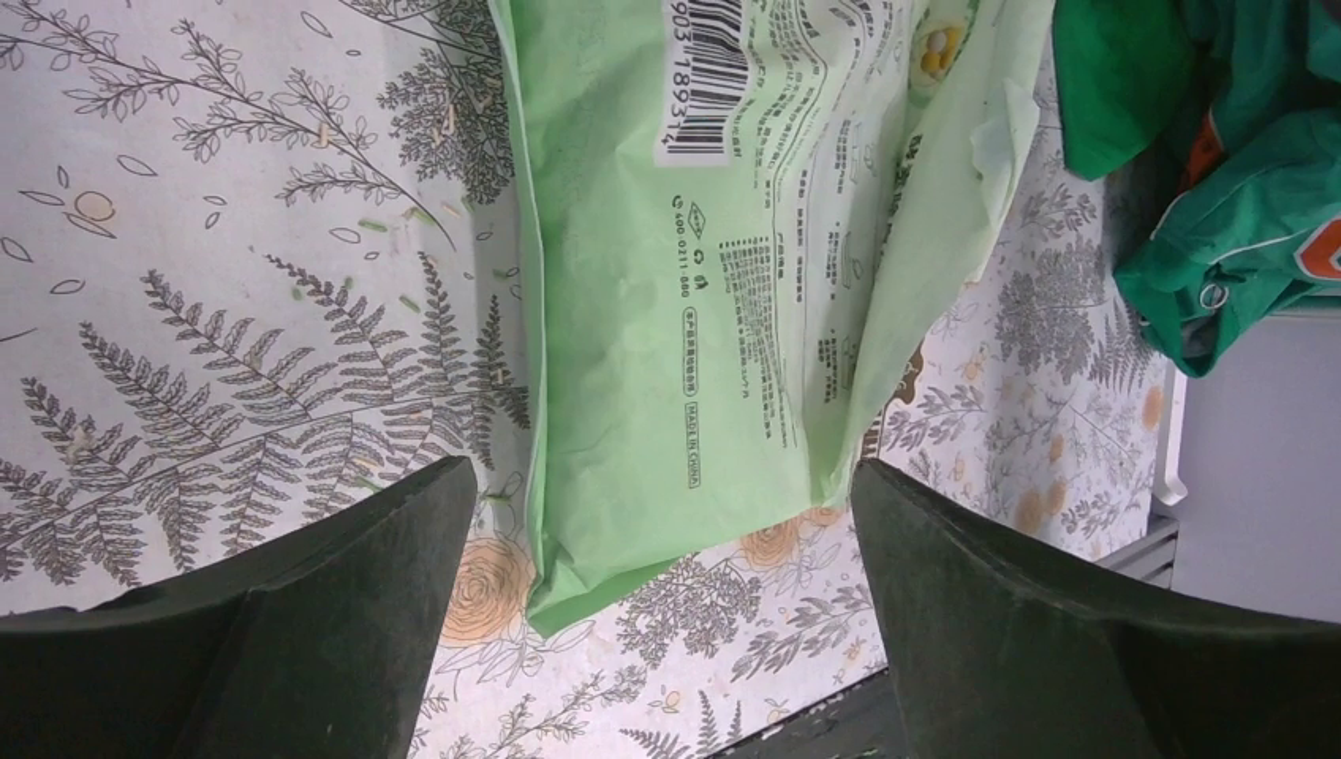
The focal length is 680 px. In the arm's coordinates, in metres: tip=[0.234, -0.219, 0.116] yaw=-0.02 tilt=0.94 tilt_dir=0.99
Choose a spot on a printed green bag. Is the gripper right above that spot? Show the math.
Printed green bag: at (712, 302)
Where the gripper would land: (481, 410)
Gap right in the picture ≈ 0.064 m
Gap up in the picture ≈ 0.037 m
Picture right, in the arm's axes = (cos(yaw), sin(yaw)) = (cos(-0.02), sin(-0.02)) = (1.000, -0.020)
Picture up, in the arm's axes = (-sin(yaw), cos(yaw)) = (0.020, 1.000)
Move = gap right × picture right + gap up × picture up = 0.064 × (1.000, -0.020) + 0.037 × (0.020, 1.000) = (0.065, 0.036) m
Goal = tip + move = (0.234, -0.219) + (0.065, 0.036) = (0.299, -0.183) m
Distance to move = √(0.065² + 0.036²) = 0.074 m
Lined up (within 0.02 m)? 0.074 ≥ 0.02, so no
